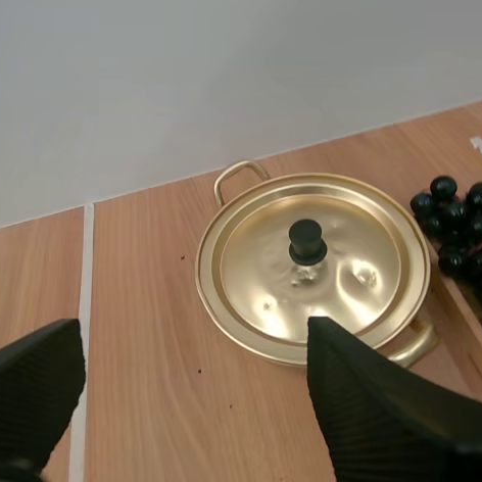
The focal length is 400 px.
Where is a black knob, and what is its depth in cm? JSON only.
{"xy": [307, 249], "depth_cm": 27.5}
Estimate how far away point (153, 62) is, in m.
0.365
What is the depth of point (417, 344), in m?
0.222
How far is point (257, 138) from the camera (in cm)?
45.6
